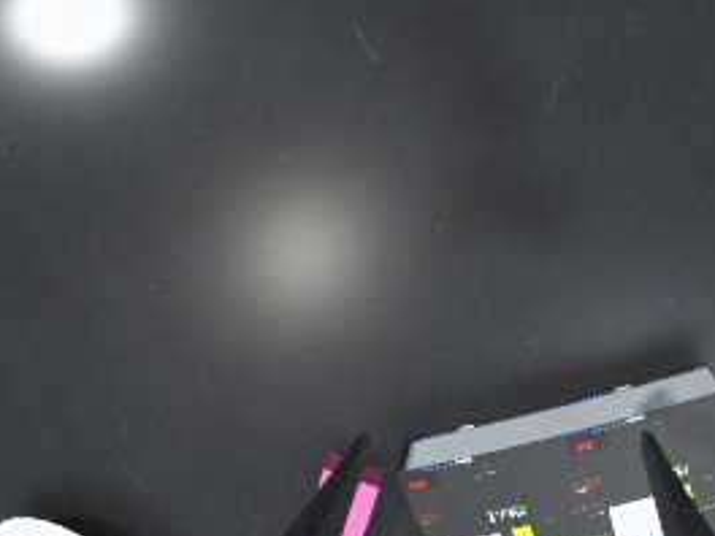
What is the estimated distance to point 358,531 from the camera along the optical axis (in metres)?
0.28

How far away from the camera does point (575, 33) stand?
21.7 cm

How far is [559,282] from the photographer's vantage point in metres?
0.24

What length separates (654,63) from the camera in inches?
8.35

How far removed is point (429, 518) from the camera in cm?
25.7

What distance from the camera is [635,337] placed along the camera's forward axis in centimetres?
24.3

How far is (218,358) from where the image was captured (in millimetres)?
291
